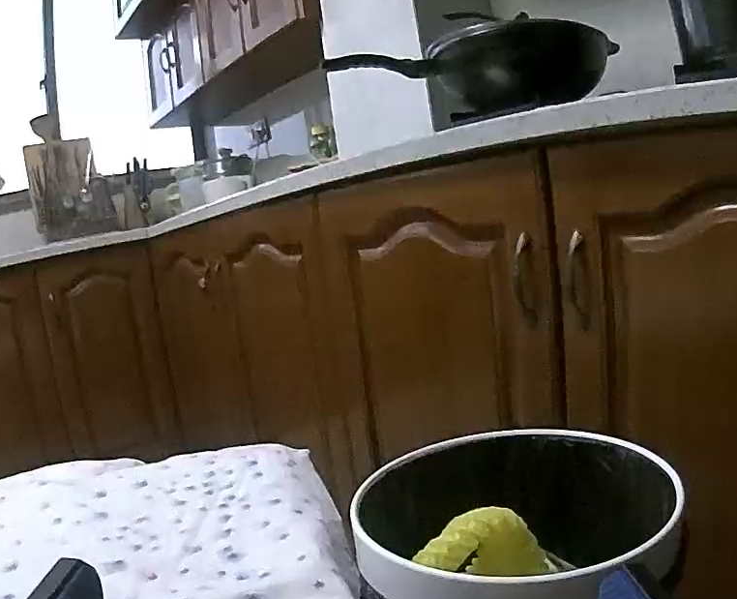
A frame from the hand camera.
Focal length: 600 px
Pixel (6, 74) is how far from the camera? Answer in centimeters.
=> About 202.0 cm.
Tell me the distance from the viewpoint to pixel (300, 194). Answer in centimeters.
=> About 103.9 cm.
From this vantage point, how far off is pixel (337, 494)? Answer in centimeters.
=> About 113.4 cm.
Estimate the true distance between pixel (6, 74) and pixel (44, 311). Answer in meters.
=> About 1.251 m.
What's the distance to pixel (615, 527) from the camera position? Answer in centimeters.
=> About 37.3 cm.
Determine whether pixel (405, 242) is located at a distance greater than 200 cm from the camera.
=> No.
